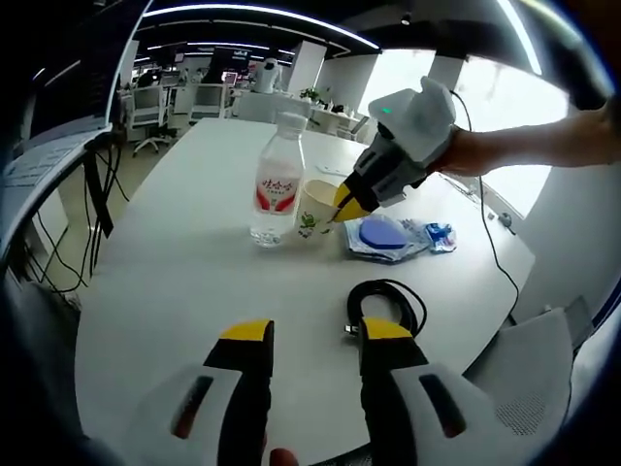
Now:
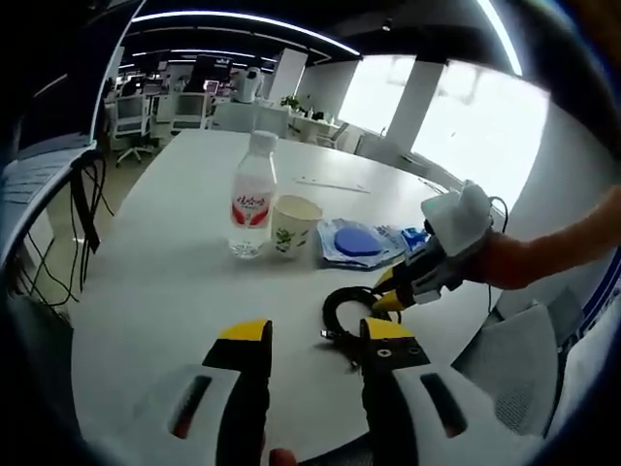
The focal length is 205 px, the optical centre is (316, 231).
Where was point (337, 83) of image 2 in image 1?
[356, 76]
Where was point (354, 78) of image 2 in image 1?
[374, 71]
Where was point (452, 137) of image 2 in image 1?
hidden
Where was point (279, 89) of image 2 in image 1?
[298, 82]
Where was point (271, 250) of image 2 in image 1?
[294, 239]
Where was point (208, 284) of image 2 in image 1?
[227, 273]
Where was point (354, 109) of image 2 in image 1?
hidden
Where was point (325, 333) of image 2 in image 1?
[349, 328]
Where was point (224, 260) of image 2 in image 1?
[245, 248]
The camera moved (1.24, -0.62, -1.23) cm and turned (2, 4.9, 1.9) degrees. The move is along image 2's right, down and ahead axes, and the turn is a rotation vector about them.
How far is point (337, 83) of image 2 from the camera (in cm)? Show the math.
Same point in image 1: (356, 76)
Lens distortion: too large to triangulate
Depth ≈ 433.0 cm
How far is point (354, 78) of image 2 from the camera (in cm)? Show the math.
Same point in image 1: (374, 71)
Lens distortion: too large to triangulate
Depth ≈ 381.4 cm
